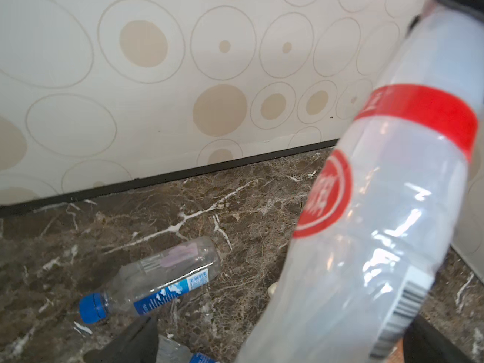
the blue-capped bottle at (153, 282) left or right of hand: Left
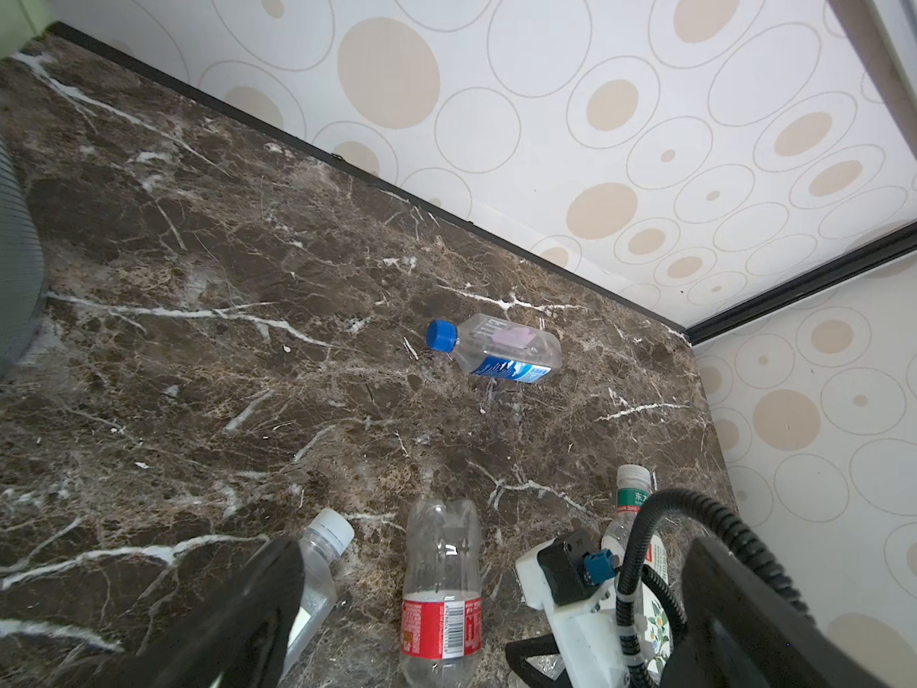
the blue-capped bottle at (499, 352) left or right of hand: Right
